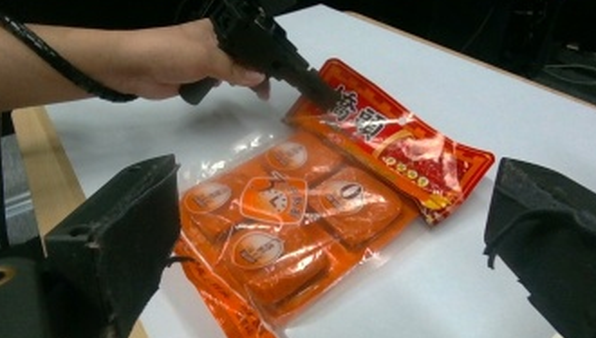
(1) Find the depth of the packet at pixel (x=309, y=215). Use m. Answer in a sentence.
Solution: It's about 0.301 m away.
(2) Find the real distance, not the image one, between the packet at pixel (x=309, y=215) and the spot at (x=93, y=217). Use m. Tell me briefly.
Solution: 0.240 m
(3) For this image, determine the depth of the spot at (x=593, y=141). Use m. Answer in a sentence.
Solution: Its depth is about 0.395 m.
(4) What's the as-the-crow-flies distance from the spot at (x=593, y=141) to the spot at (x=495, y=309) (m)? Answer in a sentence.
Solution: It's about 0.247 m.
(5) How much farther into the scene does the spot at (x=158, y=15) lie than the spot at (x=495, y=309) (m)? Tell me briefly.
Solution: Roughly 0.933 m farther from the camera.
(6) Need depth of the spot at (x=93, y=217) from the camera. Use m. Answer in a sentence.
Solution: The spot at (x=93, y=217) sits about 0.067 m away.
